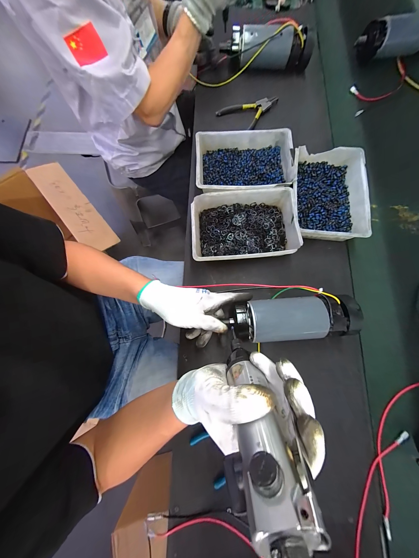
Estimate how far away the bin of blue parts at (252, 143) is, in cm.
40.1
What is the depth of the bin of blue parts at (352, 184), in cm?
38.4
